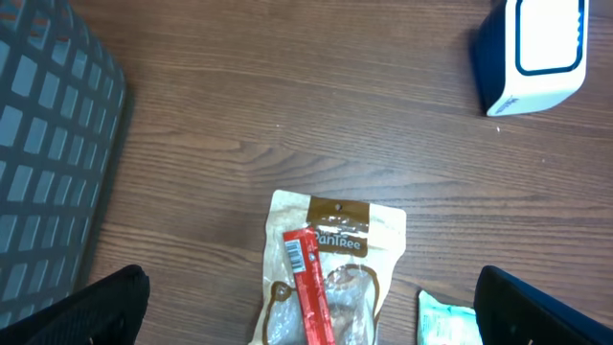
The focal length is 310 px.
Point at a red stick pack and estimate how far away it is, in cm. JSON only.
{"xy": [301, 240], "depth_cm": 32.5}
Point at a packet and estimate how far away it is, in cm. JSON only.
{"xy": [360, 228], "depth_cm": 34.2}
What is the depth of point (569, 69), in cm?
32.8
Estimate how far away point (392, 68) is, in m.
0.395
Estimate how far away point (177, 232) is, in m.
0.356
